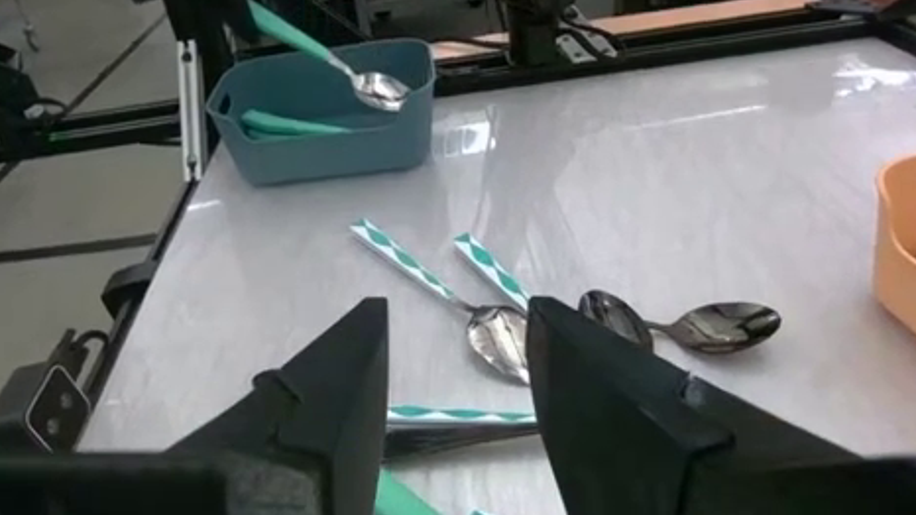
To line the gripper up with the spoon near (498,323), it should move 5.2 centimeters to the right and 14.4 centimeters down.
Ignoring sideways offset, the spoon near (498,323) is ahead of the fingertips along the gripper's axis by 24.3 centimeters.
